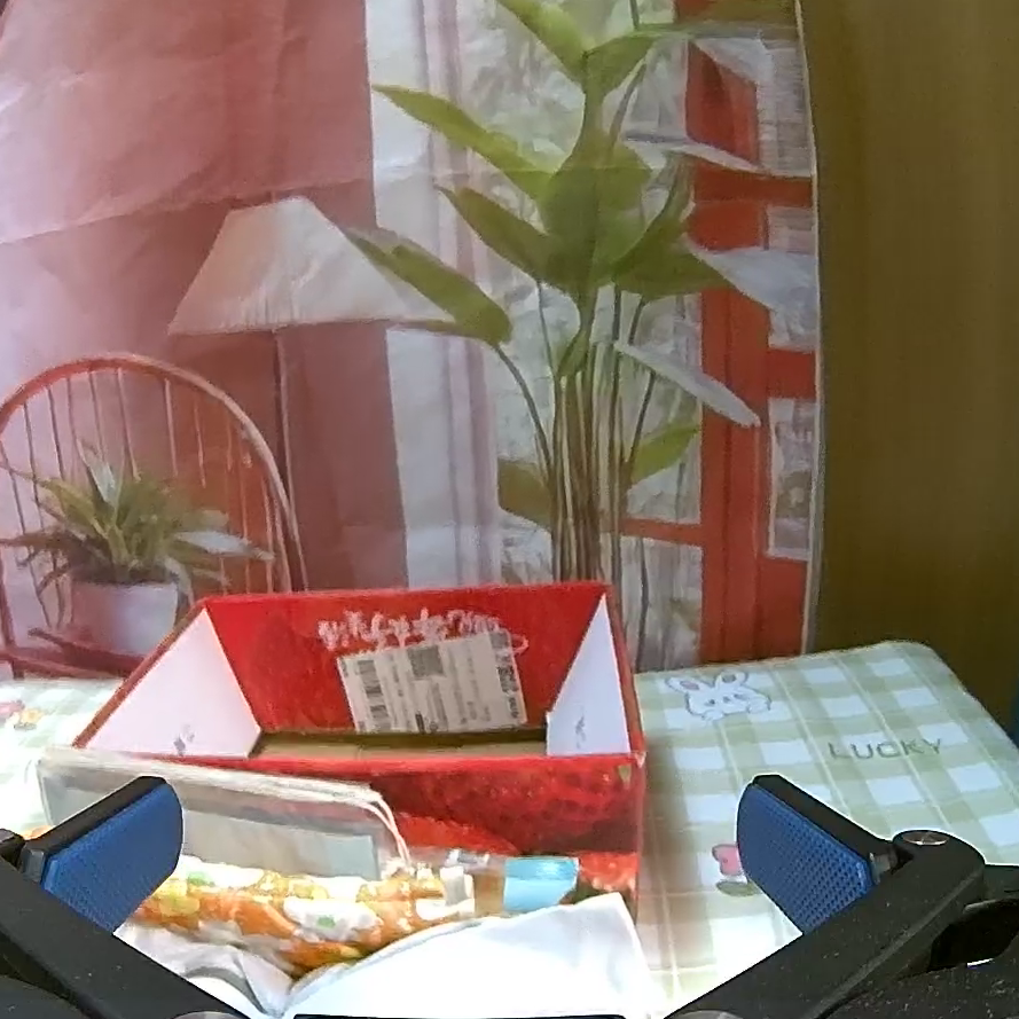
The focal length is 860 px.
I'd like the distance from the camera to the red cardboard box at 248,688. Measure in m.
It's 0.664 m away.
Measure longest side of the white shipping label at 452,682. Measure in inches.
That's around 5.2 in.
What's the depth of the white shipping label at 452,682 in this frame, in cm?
The white shipping label at 452,682 sits about 64.2 cm away.
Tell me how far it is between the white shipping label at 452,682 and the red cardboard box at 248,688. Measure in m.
Approximately 0.164 m.
